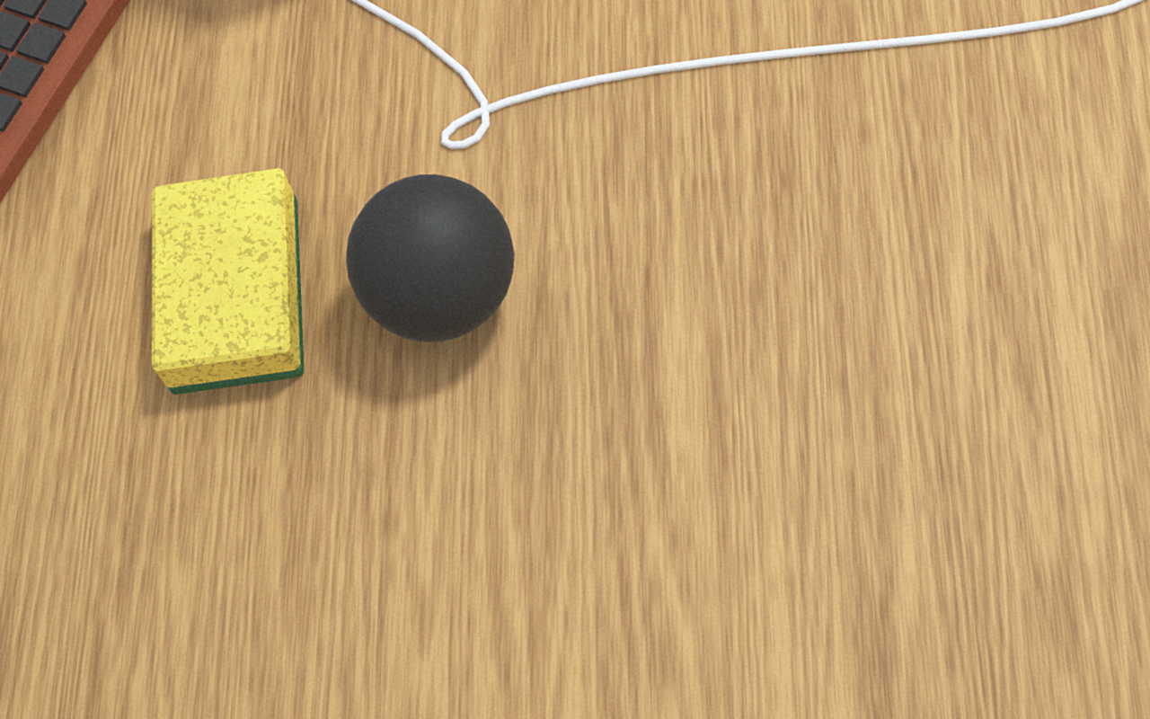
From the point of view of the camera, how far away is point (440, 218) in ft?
2.25

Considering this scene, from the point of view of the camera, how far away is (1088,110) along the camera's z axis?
0.75 meters

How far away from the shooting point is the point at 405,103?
790 mm

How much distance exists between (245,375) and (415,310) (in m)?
0.09

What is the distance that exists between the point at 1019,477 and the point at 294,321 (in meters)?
0.29

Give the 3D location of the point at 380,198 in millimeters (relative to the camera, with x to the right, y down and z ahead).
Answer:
(-76, -63, 700)

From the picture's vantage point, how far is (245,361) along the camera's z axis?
2.359 ft

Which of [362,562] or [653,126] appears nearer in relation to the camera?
[362,562]

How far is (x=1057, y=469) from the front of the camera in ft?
2.25

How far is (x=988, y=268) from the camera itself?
0.72m

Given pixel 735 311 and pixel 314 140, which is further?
pixel 314 140

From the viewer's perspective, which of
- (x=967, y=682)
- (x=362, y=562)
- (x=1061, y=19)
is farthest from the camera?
(x=1061, y=19)

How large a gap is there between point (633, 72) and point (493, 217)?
119mm

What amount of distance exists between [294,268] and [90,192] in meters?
0.11

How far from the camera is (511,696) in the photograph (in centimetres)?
67.0

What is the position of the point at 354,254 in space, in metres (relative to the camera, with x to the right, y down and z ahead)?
(-0.085, -0.041, 0.698)

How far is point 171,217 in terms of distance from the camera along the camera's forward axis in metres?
0.75

